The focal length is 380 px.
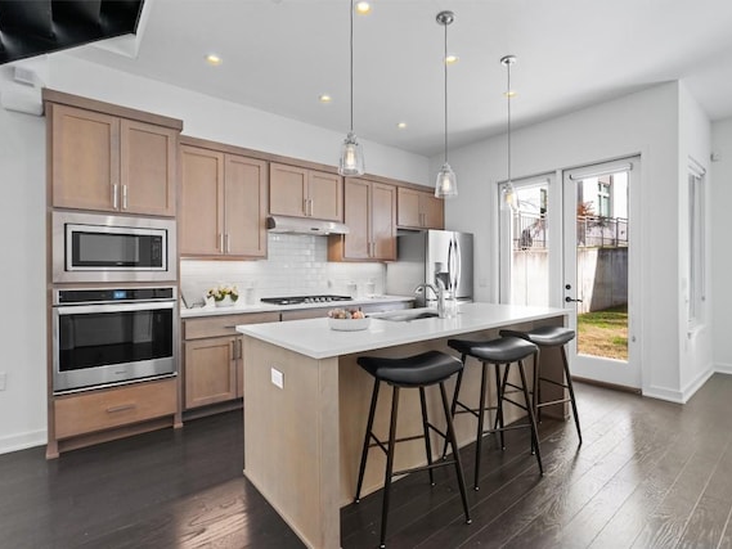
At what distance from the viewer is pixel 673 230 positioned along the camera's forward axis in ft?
11.8

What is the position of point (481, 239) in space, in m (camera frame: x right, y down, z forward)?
(1.58, -0.47, 5.23)

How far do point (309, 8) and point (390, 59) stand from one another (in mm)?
858

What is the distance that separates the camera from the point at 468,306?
3291mm

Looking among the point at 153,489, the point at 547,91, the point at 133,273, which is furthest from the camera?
the point at 547,91

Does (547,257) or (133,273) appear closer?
(133,273)

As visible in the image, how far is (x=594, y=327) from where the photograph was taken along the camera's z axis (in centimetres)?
429

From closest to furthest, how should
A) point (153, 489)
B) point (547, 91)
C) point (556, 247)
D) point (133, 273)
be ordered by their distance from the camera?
1. point (153, 489)
2. point (133, 273)
3. point (547, 91)
4. point (556, 247)

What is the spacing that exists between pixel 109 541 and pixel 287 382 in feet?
3.56

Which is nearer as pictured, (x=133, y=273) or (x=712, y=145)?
(x=133, y=273)

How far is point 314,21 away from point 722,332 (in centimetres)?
557

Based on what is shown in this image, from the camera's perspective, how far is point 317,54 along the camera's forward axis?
3.09m

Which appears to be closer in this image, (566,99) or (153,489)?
(153,489)

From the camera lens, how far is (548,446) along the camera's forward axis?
8.91 ft

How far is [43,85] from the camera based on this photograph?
2.84 meters

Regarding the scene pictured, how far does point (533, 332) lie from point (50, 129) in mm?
3641

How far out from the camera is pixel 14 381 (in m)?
2.80

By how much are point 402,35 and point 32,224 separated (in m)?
3.09

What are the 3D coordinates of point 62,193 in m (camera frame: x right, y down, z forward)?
(-2.09, -0.56, 2.65)

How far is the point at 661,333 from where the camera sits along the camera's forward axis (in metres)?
3.69

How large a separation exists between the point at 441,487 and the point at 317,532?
0.84 meters

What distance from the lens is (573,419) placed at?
3.21 meters

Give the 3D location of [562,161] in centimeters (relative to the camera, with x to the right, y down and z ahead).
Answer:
(225, -129, 437)
